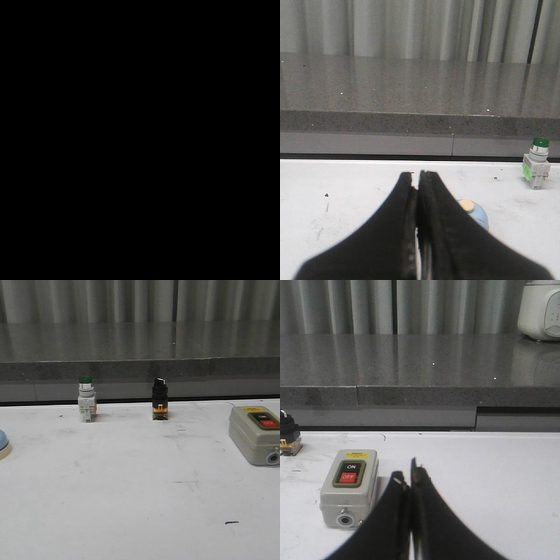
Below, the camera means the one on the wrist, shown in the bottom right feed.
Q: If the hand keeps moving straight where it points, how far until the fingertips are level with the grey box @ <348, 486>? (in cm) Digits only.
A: 17.9
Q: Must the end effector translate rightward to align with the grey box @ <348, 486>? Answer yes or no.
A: No.
